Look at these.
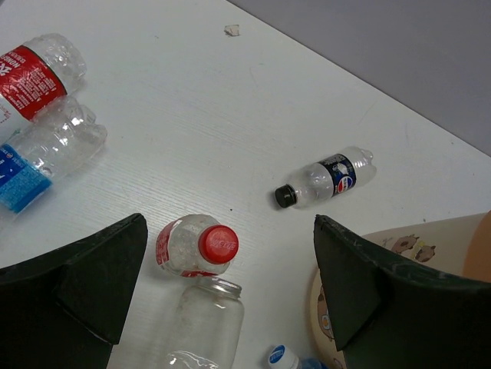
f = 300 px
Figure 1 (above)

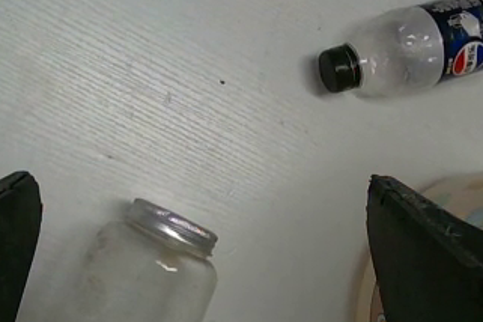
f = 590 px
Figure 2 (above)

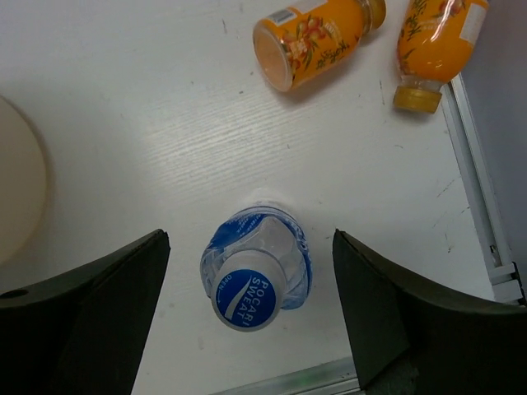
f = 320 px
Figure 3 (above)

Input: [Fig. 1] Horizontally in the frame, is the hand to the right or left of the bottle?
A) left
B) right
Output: A
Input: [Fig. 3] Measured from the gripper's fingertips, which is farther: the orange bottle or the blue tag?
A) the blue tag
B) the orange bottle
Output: B
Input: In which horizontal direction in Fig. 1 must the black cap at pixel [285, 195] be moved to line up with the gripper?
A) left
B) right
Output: A
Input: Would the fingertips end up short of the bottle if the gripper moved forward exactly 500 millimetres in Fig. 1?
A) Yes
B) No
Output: B
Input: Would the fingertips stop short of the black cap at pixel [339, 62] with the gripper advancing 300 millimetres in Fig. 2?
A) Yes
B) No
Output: B
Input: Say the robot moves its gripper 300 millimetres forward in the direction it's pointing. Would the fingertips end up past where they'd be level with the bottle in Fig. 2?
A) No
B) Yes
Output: B
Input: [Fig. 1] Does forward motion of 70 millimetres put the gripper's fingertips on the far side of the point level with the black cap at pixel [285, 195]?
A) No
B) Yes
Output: A
